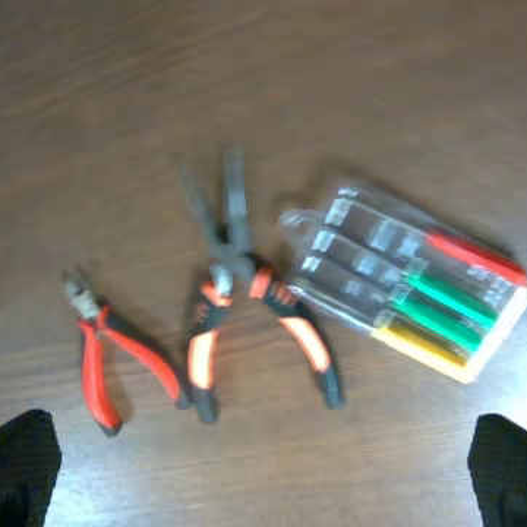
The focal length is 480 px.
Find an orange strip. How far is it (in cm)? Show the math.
Pixel: (299, 327)
Opposite edges: (292, 317), (326, 368)
Apparent size = √((326 - 292)² + (368 - 317)²) = 61 px
True size ≈ 3.6 cm
Depth = focal length · true size / apparent size = 480 · 3.6 / 61 = 28.3 cm
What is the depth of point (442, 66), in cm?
24.3
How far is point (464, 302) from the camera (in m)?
0.26
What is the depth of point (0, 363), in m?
0.33
